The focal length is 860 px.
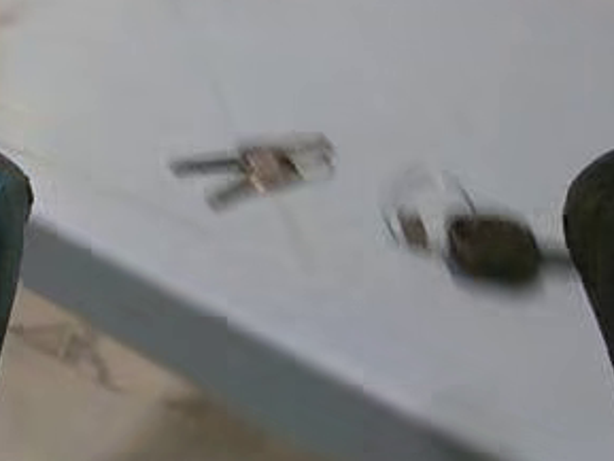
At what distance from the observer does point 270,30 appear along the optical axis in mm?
487

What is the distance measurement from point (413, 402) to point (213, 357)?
0.238ft

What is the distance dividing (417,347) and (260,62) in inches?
8.36

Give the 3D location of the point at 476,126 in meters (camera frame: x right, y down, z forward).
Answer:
(0.080, -0.050, 0.416)

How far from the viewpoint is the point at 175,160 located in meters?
0.369

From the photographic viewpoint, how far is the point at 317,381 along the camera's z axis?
285 mm

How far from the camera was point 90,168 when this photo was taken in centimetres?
35.8

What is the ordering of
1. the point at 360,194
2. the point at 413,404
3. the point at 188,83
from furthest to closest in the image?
1. the point at 188,83
2. the point at 360,194
3. the point at 413,404

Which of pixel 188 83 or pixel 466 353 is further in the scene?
pixel 188 83

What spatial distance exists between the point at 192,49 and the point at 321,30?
81 millimetres

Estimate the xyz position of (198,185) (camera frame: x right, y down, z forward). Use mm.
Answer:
(-45, -19, 354)

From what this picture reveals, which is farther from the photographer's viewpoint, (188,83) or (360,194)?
(188,83)

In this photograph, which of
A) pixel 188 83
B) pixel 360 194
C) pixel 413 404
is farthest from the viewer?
pixel 188 83

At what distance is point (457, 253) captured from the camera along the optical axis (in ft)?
1.074

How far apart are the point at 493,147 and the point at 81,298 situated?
19.5 centimetres

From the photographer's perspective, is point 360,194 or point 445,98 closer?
point 360,194

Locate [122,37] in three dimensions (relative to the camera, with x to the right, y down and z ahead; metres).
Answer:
(-0.102, -0.107, 0.464)

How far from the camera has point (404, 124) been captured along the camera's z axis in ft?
1.350

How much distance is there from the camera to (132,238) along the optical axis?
32.5 centimetres

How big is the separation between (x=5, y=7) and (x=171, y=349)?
271mm

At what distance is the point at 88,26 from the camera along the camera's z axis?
470 mm

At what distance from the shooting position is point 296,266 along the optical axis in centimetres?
32.0

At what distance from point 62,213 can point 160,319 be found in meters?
0.060
